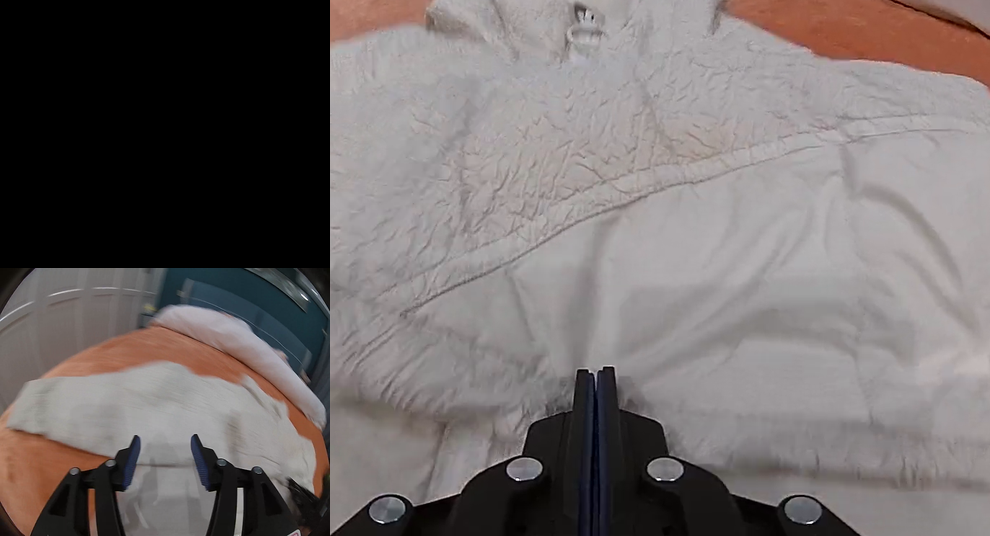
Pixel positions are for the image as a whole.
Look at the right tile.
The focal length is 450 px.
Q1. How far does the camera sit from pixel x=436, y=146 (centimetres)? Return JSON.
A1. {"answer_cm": 16.0}

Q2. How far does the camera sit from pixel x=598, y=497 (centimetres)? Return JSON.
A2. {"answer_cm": 7.3}

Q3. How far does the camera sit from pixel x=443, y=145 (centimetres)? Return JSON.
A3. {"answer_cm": 16.0}

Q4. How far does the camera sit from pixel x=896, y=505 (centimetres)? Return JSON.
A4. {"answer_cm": 8.4}

